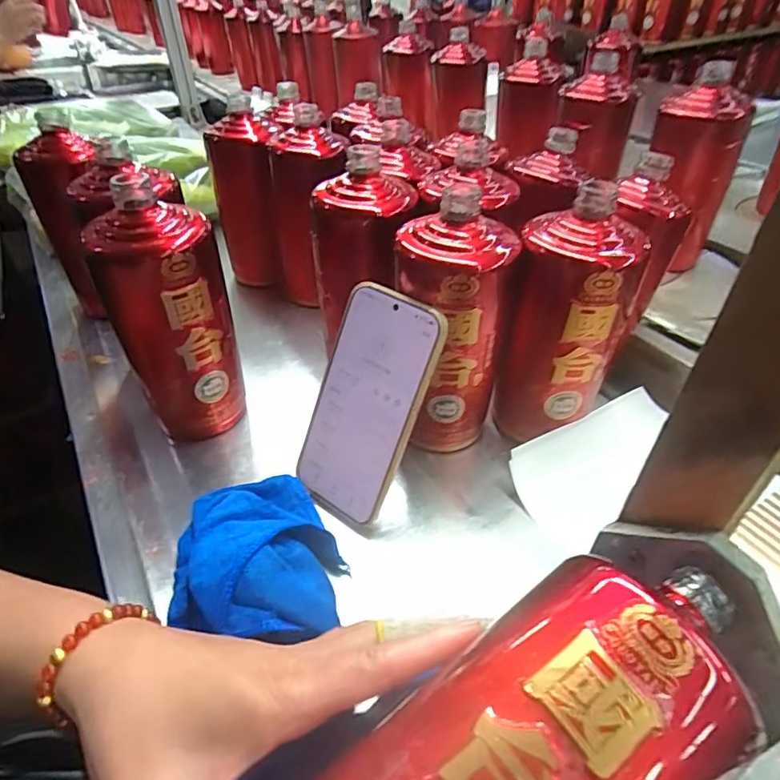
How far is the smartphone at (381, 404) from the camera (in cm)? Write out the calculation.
Edges: (404, 295), (332, 513)
Physical size across the line of sight ≈ 15.7 cm
Size in the image = sqrt((404 - 332)^2 + (513 - 295)^2) = 230 px
Focal length ≈ 520 px
Depth = focal length * physical size / size in the image = 520 * 15.7 / 230 = 35.5 cm
